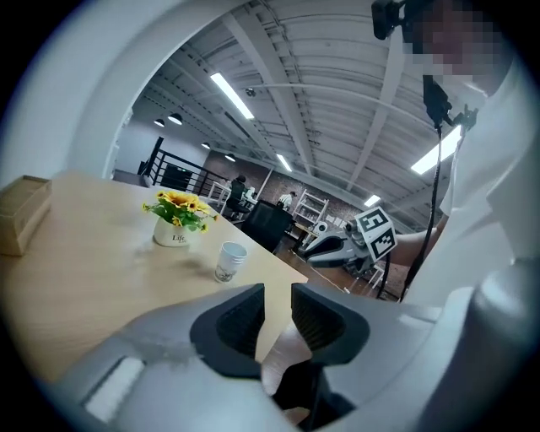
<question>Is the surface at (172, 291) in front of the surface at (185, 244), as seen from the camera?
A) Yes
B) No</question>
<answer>A) Yes</answer>
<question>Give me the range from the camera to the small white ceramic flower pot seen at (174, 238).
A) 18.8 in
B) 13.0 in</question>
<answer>B) 13.0 in</answer>
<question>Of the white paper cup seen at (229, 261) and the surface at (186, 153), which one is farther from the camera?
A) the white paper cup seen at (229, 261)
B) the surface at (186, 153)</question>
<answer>B) the surface at (186, 153)</answer>
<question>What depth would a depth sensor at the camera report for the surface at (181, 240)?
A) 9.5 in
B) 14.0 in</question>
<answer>B) 14.0 in</answer>
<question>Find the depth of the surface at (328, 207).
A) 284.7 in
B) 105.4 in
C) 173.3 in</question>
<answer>C) 173.3 in</answer>
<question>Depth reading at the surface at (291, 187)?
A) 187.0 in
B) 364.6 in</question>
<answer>A) 187.0 in</answer>
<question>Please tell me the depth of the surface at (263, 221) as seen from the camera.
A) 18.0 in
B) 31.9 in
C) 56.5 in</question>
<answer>C) 56.5 in</answer>
